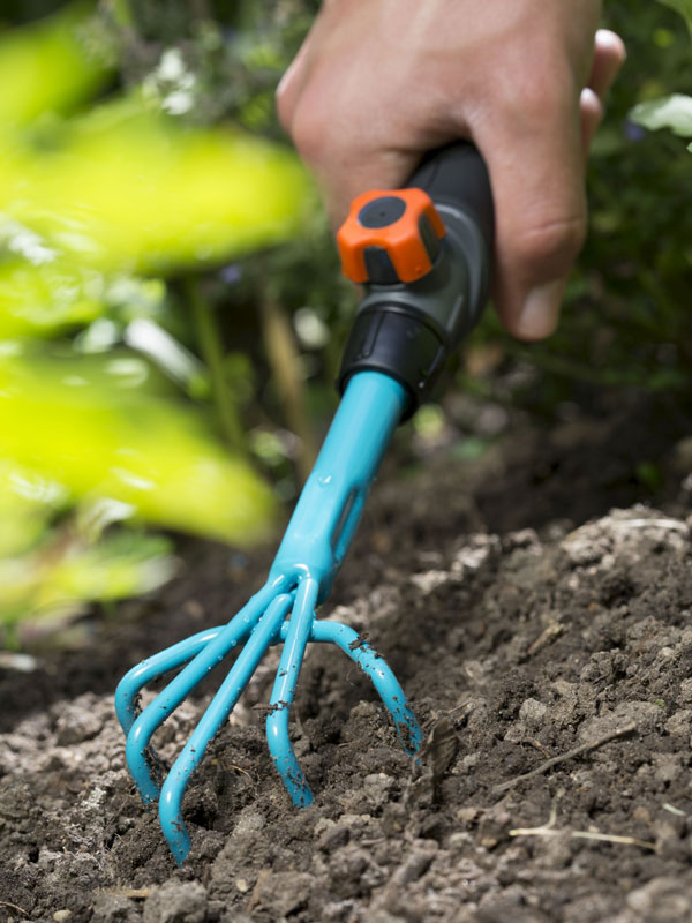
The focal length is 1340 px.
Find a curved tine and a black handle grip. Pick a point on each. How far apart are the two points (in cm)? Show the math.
Curved tine: pixel (215, 725), depth ≈ 32.3 cm
Black handle grip: pixel (441, 292), depth ≈ 39.9 cm
Difference across the image ≈ 12.8 cm
Depth difference = 39.9 − 32.3 = 7.6 cm
Straight-line distance = √(difference across the image² + depth difference²) = √(12.8² + 7.6²) = 14.9 cm
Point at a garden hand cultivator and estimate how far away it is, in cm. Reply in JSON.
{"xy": [381, 392], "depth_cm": 38.2}
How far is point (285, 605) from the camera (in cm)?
34.8
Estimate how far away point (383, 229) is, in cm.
38.4
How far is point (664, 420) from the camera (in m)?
0.558
